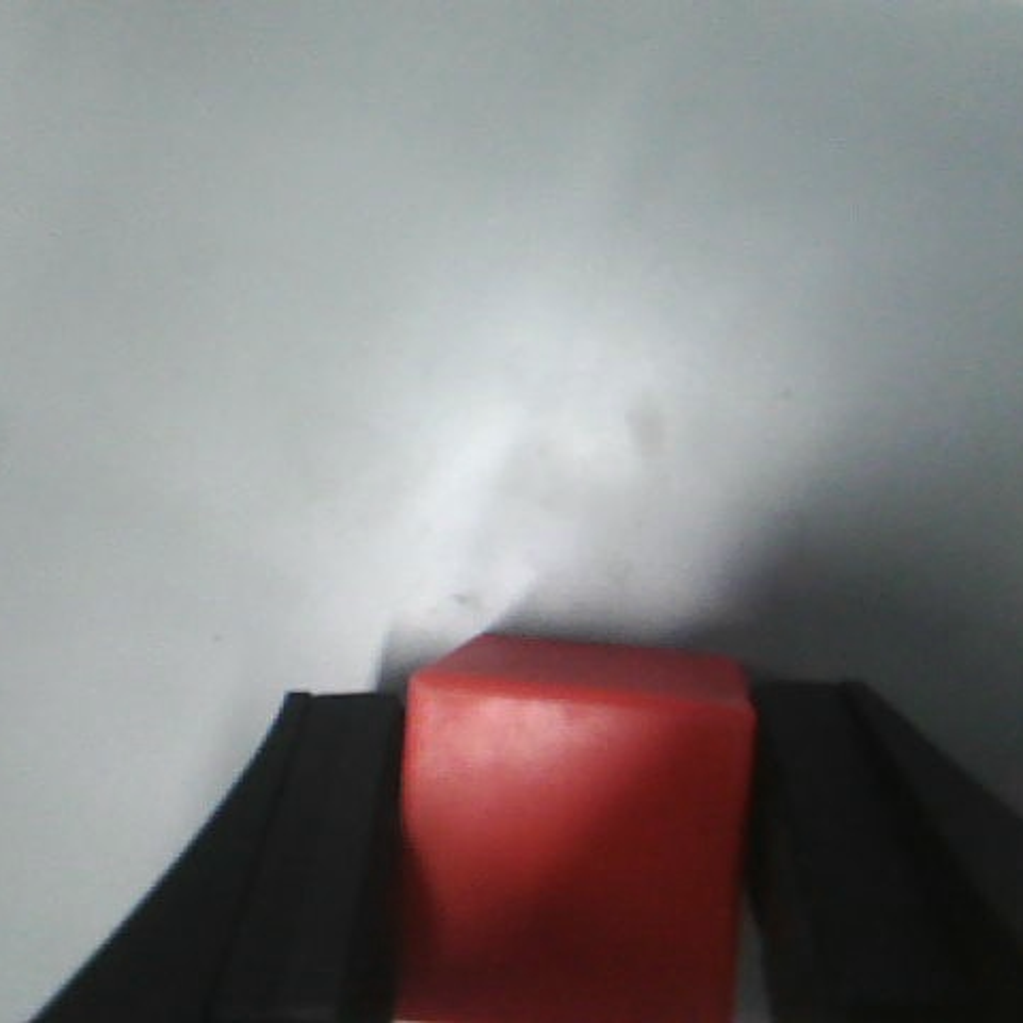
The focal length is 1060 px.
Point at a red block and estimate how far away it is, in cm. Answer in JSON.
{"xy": [576, 772], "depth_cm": 10.4}
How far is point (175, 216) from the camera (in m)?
0.147
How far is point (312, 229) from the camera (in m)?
0.145
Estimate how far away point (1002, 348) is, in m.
0.134
